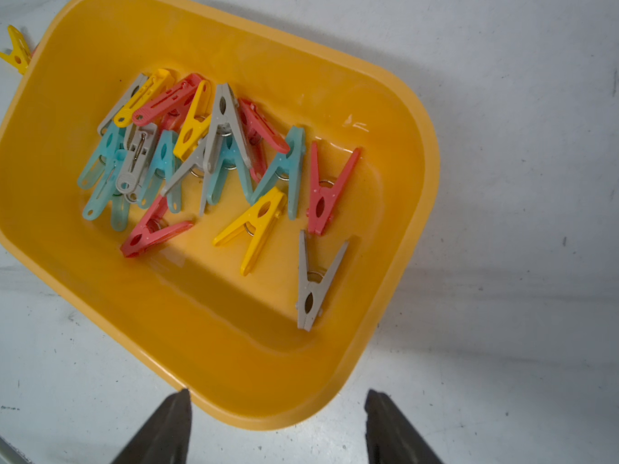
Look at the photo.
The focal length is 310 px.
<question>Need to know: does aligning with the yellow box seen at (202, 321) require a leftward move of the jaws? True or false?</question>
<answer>True</answer>
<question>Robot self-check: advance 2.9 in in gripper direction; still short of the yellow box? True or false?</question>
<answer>True</answer>
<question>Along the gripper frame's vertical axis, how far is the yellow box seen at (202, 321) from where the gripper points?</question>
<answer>Down by 1.9 in</answer>
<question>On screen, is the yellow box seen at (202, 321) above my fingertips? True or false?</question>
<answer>True</answer>
